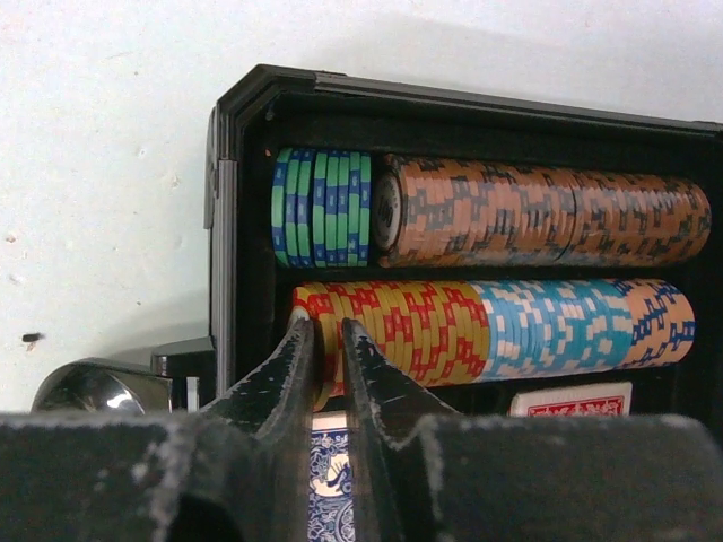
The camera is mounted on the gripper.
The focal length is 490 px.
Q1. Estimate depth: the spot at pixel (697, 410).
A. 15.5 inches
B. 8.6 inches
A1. B

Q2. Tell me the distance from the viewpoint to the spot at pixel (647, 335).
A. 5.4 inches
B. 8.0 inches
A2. B

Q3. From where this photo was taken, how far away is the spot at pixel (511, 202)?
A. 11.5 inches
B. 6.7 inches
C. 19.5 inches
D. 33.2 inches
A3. B

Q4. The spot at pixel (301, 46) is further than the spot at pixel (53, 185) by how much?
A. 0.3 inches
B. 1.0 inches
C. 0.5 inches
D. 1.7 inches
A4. B

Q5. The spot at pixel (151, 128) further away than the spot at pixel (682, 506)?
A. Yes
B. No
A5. A

